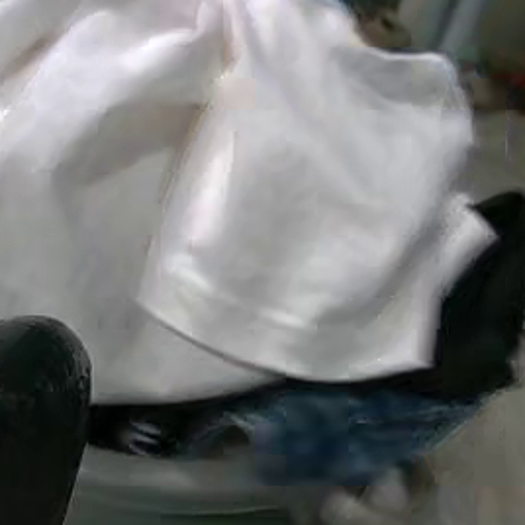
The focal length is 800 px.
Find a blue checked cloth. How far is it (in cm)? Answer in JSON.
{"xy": [339, 437], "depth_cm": 28.0}
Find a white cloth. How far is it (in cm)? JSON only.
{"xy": [4, 112], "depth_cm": 26.7}
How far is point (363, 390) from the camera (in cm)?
28.6
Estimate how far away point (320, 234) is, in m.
0.28
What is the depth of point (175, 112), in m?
0.28
